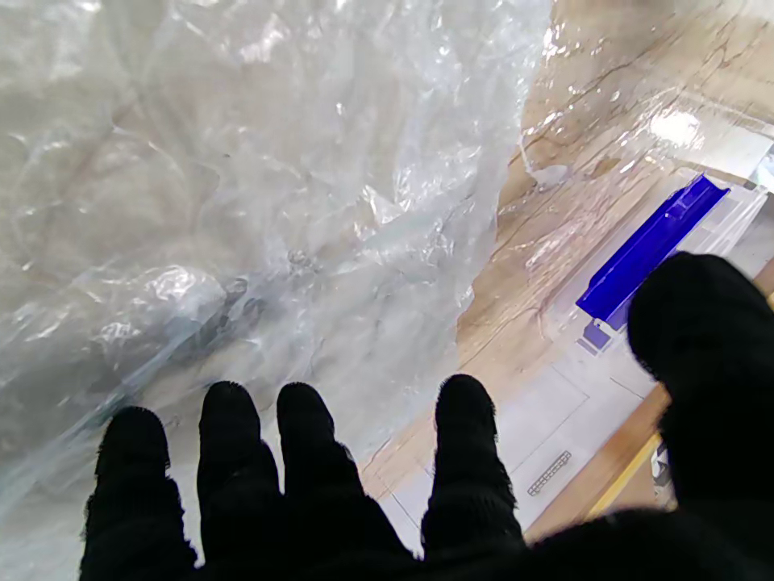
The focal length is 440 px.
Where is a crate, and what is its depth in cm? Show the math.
Position in the image: (647, 242)
Opposite edges: (587, 313), (709, 181)
Span in the image = sqrt((709 - 587)**2 + (313 - 181)**2) = 180 px
True span ~ 16.2 cm
Depth = focal length * true span / span in the image = 440 * 16.2 / 180 = 39.6 cm
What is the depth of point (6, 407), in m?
0.107
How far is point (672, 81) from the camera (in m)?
0.278
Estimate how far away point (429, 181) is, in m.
0.157
